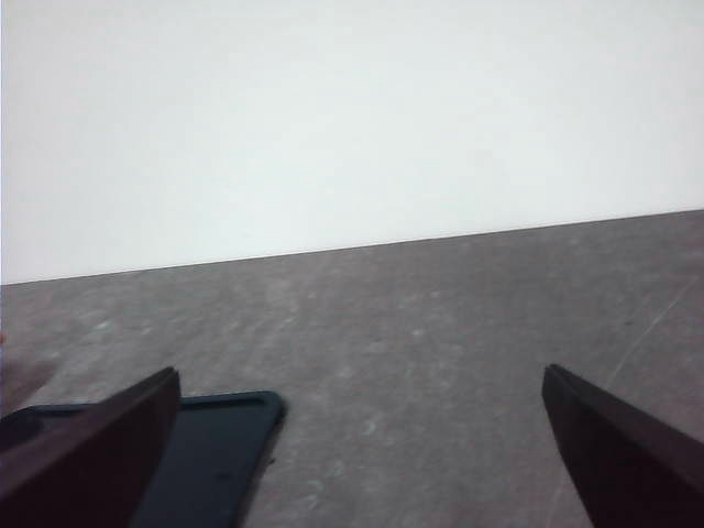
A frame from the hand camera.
Of the point at (x=50, y=380) and the point at (x=103, y=191), the camera is closer to the point at (x=50, y=380).
Of the point at (x=187, y=510) and the point at (x=270, y=378), the camera is closer to the point at (x=187, y=510).
Of the point at (x=310, y=257) and the point at (x=133, y=499), the camera is closer to the point at (x=133, y=499).
The camera is separated from the point at (x=337, y=364) by 46.1 centimetres.
